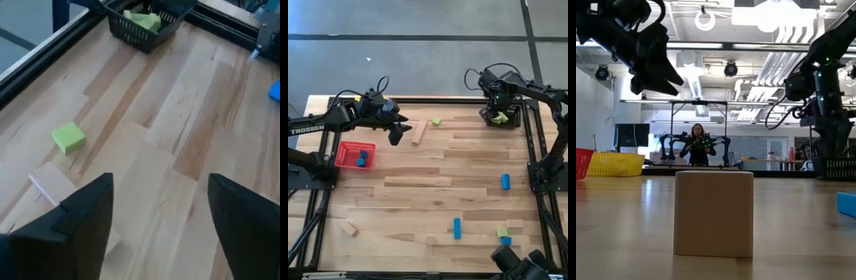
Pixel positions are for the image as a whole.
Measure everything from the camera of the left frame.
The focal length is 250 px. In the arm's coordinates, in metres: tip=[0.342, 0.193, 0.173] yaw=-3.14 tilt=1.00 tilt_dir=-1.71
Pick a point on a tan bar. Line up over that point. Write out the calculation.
Tan bar: at (51, 185)
Spot straight below the gripper: (115, 269)
Error right in the image: about -0.079 m
Error up in the image: about 0.078 m
Image right, in the arm's axes = (cos(yaw), sin(yaw)) = (cos(-3.14), sin(-3.14)) = (-1.000, -0.002)
Image up, in the arm's axes = (-sin(yaw), cos(yaw)) = (0.002, -1.000)
Move = error right * image right + error up * image up = -0.079 * (-1.000, -0.002) + 0.078 * (0.002, -1.000) = (0.079, -0.078) m
Target = tip + move = (0.342, 0.193) + (0.079, -0.078) = (0.421, 0.115) m
Distance to move = sqrt(0.079^2 + (-0.078)^2) = 0.111 m
Lined up before moving (within 0.02 m)? 0.111 >= 0.02, so no
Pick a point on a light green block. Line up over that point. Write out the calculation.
Light green block: at (68, 138)
Spot straight below the gripper: (115, 269)
Error right in the image: about -0.071 m
Error up in the image: about 0.144 m
Image right, in the arm's axes = (cos(yaw), sin(yaw)) = (cos(-3.14), sin(-3.14)) = (-1.000, -0.002)
Image up, in the arm's axes = (-sin(yaw), cos(yaw)) = (0.002, -1.000)
Move = error right * image right + error up * image up = -0.071 * (-1.000, -0.002) + 0.144 * (0.002, -1.000) = (0.071, -0.144) m
Target = tip + move = (0.342, 0.193) + (0.071, -0.144) = (0.413, 0.049) m
Distance to move = sqrt(0.071^2 + (-0.144)^2) = 0.161 m
Lined up before moving (within 0.02 m)? 0.161 >= 0.02, so no
